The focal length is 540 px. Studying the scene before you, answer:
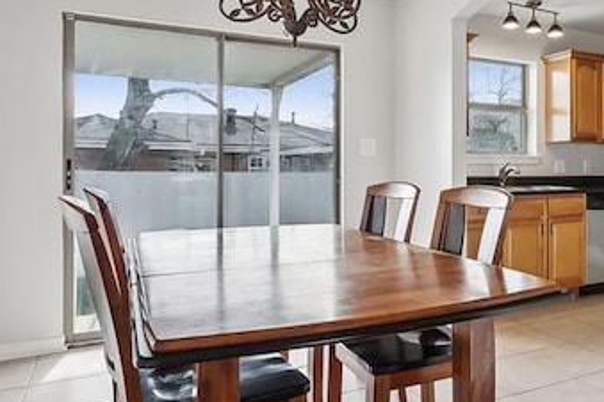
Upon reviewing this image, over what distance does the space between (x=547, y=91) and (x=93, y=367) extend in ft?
13.7

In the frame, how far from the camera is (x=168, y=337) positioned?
106cm

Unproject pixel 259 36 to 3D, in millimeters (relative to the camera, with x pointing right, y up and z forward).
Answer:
(-277, 1155, 3810)

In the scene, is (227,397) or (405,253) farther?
(405,253)

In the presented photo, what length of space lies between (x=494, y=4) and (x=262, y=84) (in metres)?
1.93

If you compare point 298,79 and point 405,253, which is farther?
point 298,79

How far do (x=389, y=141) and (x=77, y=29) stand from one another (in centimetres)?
220

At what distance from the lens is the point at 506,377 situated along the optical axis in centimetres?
268

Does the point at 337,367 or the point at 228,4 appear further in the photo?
the point at 228,4

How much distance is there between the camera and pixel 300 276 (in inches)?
62.6

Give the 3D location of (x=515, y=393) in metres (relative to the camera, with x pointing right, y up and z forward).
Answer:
(1.03, -0.93, 2.48)

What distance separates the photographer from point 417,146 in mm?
3840

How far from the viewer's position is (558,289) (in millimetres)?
1323

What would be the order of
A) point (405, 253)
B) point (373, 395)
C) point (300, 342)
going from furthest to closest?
point (405, 253), point (373, 395), point (300, 342)

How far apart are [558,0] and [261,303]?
379 cm

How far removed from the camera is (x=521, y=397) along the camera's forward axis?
244 centimetres

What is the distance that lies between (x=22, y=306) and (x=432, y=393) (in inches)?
97.6

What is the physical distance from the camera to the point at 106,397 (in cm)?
280

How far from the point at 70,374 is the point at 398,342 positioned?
2.08m

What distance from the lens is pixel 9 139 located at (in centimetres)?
338

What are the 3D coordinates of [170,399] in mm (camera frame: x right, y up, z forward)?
(-317, -497, 1456)

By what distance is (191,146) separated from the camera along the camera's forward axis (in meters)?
3.77

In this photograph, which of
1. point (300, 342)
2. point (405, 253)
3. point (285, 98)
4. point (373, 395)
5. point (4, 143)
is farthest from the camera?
point (285, 98)
